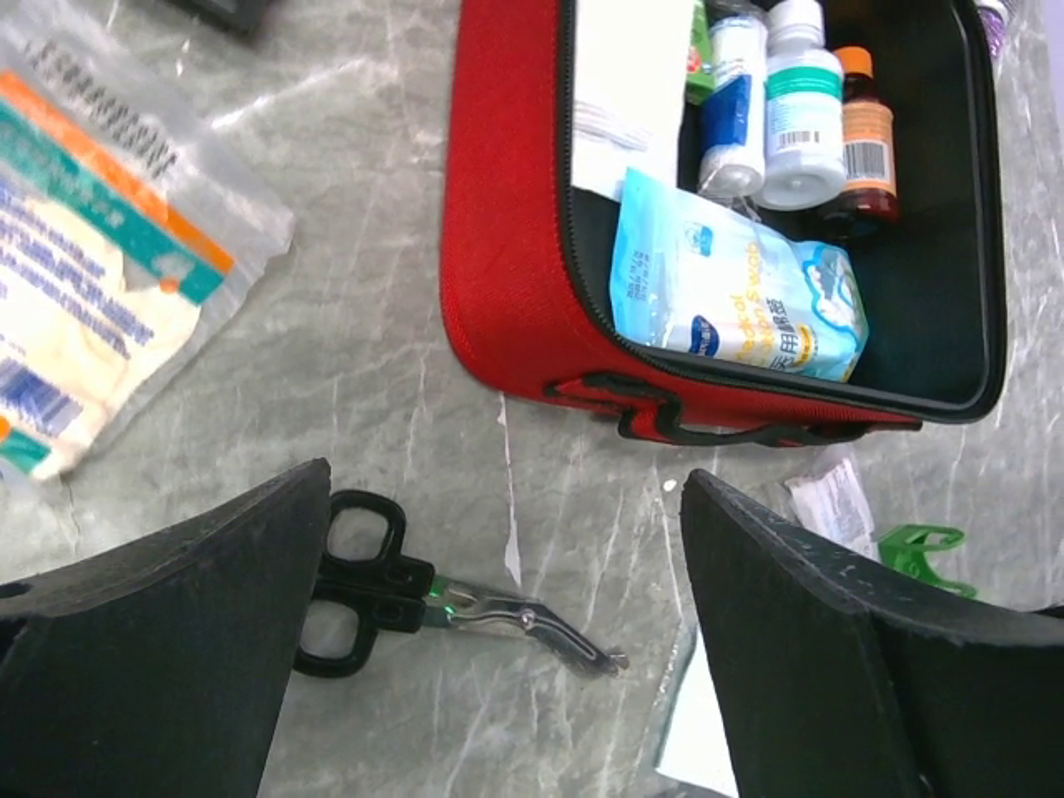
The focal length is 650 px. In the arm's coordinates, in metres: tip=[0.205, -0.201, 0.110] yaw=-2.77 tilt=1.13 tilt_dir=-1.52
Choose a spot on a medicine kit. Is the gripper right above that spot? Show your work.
Medicine kit: at (529, 240)
Where the gripper would land: (366, 486)
Error right in the picture ~ 0.023 m
Error up in the picture ~ 0.074 m
Picture right, in the arm's axes = (cos(yaw), sin(yaw)) = (cos(-2.77), sin(-2.77)) = (-0.932, -0.363)
Picture up, in the arm's axes = (-sin(yaw), cos(yaw)) = (0.363, -0.932)
Move = error right * picture right + error up * picture up = 0.023 * (-0.932, -0.363) + 0.074 * (0.363, -0.932) = (0.005, -0.077) m
Goal = tip + move = (0.205, -0.201) + (0.005, -0.077) = (0.210, -0.278) m
Length of the move = sqrt(0.005**2 + (-0.077)**2) = 0.077 m
Lined up (within 0.02 m)? 0.077 >= 0.02, so no
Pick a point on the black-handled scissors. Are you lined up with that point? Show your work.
Black-handled scissors: at (396, 594)
Where the gripper would land: (366, 486)
Error right in the picture ~ 0.012 m
Error up in the picture ~ -0.037 m
Picture right, in the arm's axes = (cos(yaw), sin(yaw)) = (cos(-2.77), sin(-2.77)) = (-0.932, -0.363)
Picture up, in the arm's axes = (-sin(yaw), cos(yaw)) = (0.363, -0.932)
Move = error right * picture right + error up * picture up = 0.012 * (-0.932, -0.363) + (-0.037) * (0.363, -0.932) = (-0.025, 0.030) m
Goal = tip + move = (0.205, -0.201) + (-0.025, 0.030) = (0.180, -0.171) m
Length of the move = sqrt((-0.025)**2 + 0.030**2) = 0.039 m
Lined up (within 0.02 m)? 0.039 >= 0.02, so no
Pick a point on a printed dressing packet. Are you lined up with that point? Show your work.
Printed dressing packet: at (710, 283)
Where the gripper would land: (366, 486)
Error right in the picture ~ 0.148 m
Error up in the picture ~ 0.095 m
Picture right, in the arm's axes = (cos(yaw), sin(yaw)) = (cos(-2.77), sin(-2.77)) = (-0.932, -0.363)
Picture up, in the arm's axes = (-sin(yaw), cos(yaw)) = (0.363, -0.932)
Move = error right * picture right + error up * picture up = 0.148 * (-0.932, -0.363) + 0.095 * (0.363, -0.932) = (-0.103, -0.142) m
Goal = tip + move = (0.205, -0.201) + (-0.103, -0.142) = (0.102, -0.343) m
Length of the move = sqrt((-0.103)**2 + (-0.142)**2) = 0.175 m
Lined up (within 0.02 m)? 0.175 >= 0.02, so no
